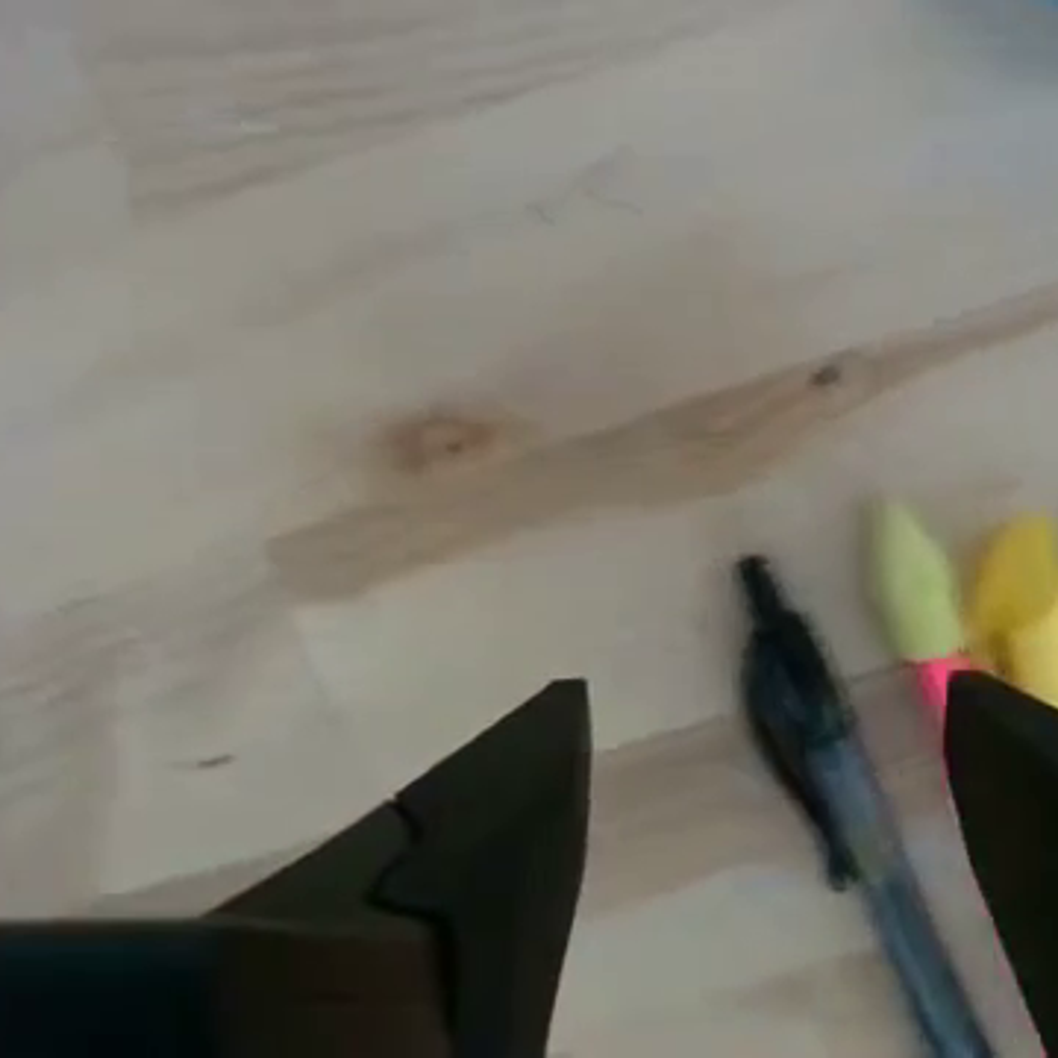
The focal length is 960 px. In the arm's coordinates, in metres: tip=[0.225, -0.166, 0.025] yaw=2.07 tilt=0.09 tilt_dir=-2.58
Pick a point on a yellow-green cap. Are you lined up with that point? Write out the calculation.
Yellow-green cap: pixel (915, 577)
Going straight down, the gripper lands at: (738, 585)
Error right in the picture ≈ 0.029 m
Error up in the picture ≈ 0.003 m
Picture right, in the arm's axes = (cos(yaw), sin(yaw)) = (cos(2.07), sin(2.07)) = (-0.479, 0.878)
Picture up, in the arm's axes = (-sin(yaw), cos(yaw)) = (-0.878, -0.479)
Move = error right * picture right + error up * picture up = 0.029 * (-0.479, 0.878) + 0.003 * (-0.878, -0.479) = (-0.017, 0.024) m
New position = tip + move = (0.225, -0.166) + (-0.017, 0.024) = (0.208, -0.142) m
Distance to move = sqrt((-0.017)^2 + 0.024^2) = 0.029 m
Lined up (within 0.02 m)? 0.029 >= 0.02, so no
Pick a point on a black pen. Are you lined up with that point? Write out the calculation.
Black pen: pixel (871, 839)
Going straight down, the gripper lands at: (738, 585)
Error right in the picture ≈ 0.022 m
Error up in the picture ≈ -0.041 m
Picture right, in the arm's axes = (cos(yaw), sin(yaw)) = (cos(2.07), sin(2.07)) = (-0.479, 0.878)
Picture up, in the arm's axes = (-sin(yaw), cos(yaw)) = (-0.878, -0.479)
Move = error right * picture right + error up * picture up = 0.022 * (-0.479, 0.878) + (-0.041) * (-0.878, -0.479) = (0.025, 0.039) m
New position = tip + move = (0.225, -0.166) + (0.025, 0.039) = (0.250, -0.127) m
Distance to move = sqrt(0.025^2 + 0.039^2) = 0.046 m
Lined up (within 0.02 m)? 0.046 >= 0.02, so no
